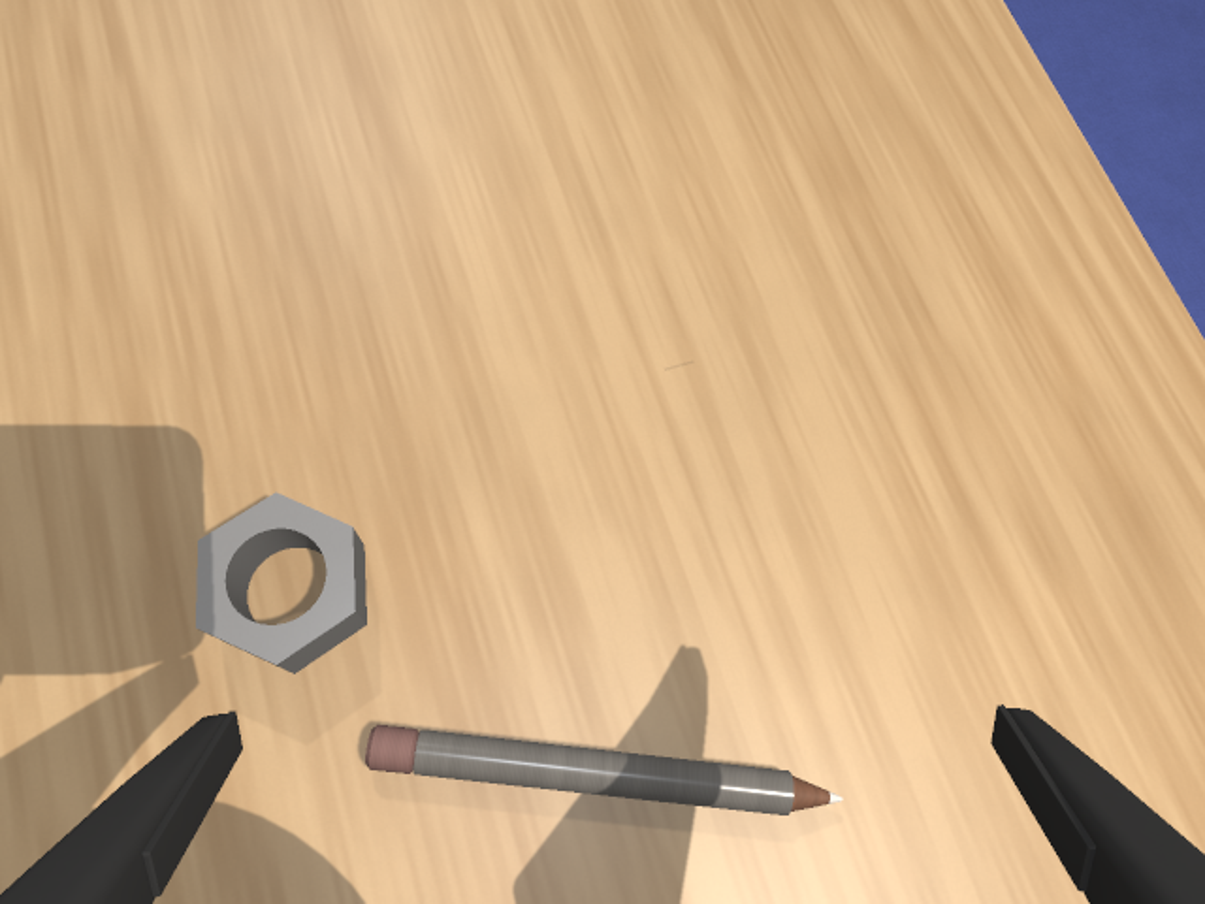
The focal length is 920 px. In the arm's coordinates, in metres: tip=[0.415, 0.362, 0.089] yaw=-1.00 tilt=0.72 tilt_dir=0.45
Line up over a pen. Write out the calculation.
Pen: pixel (590, 771)
Spot straight below the gripper: (578, 748)
Error right in the image ≈ 0.003 m
Error up in the image ≈ -0.005 m
Image right, in the arm's axes = (cos(yaw), sin(yaw)) = (cos(-1.00), sin(-1.00)) = (0.540, -0.841)
Image up, in the arm's axes = (-sin(yaw), cos(yaw)) = (0.841, 0.540)
Move = error right * image right + error up * image up = 0.003 * (0.540, -0.841) + (-0.005) * (0.841, 0.540) = (-0.003, -0.005) m
Target = tip + move = (0.415, 0.362) + (-0.003, -0.005) = (0.412, 0.357) m
Distance to move = sqrt((-0.003)^2 + (-0.005)^2) = 0.006 m
Lined up to begin with (within 0.02 m)? 0.006 < 0.02, so yes
